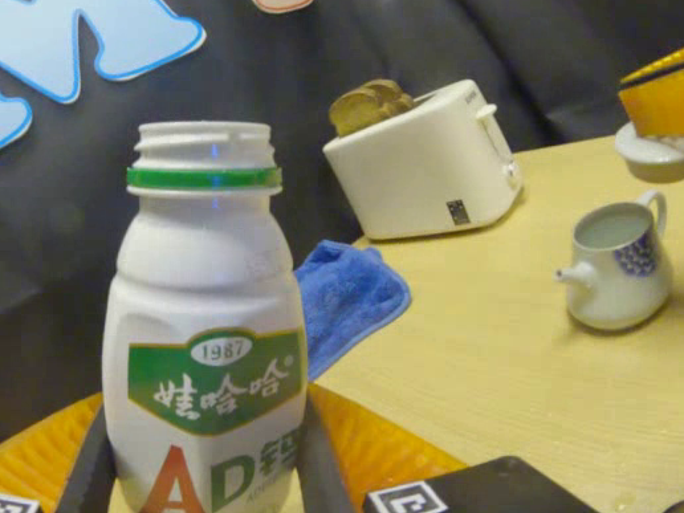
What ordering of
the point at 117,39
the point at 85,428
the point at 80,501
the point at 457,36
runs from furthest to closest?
1. the point at 457,36
2. the point at 117,39
3. the point at 85,428
4. the point at 80,501

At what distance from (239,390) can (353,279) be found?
1.183 feet

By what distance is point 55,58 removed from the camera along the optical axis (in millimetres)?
371

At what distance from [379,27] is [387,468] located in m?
0.802

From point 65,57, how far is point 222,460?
52.2 centimetres

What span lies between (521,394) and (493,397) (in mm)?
20

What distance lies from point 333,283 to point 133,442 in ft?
1.166

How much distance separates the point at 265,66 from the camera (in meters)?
0.553

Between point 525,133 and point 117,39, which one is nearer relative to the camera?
point 117,39

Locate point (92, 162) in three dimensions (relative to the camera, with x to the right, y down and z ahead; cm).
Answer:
(-28.3, -12.1, 42.0)

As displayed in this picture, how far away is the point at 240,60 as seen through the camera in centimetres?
52.7

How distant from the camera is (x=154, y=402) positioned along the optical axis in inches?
3.43

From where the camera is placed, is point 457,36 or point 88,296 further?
point 457,36

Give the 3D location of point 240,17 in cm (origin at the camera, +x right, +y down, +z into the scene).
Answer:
(-12.4, -39.2, 52.3)

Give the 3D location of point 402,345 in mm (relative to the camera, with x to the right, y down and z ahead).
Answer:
(58, 89, 377)

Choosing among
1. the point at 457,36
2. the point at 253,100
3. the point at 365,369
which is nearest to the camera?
the point at 365,369

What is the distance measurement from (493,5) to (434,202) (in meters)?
0.515

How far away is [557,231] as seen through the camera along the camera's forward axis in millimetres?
419

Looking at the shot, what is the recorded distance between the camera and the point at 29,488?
0.065 metres

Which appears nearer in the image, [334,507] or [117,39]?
[334,507]

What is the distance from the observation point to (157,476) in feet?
0.303

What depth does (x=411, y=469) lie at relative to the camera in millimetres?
95

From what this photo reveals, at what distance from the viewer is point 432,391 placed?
0.295 metres
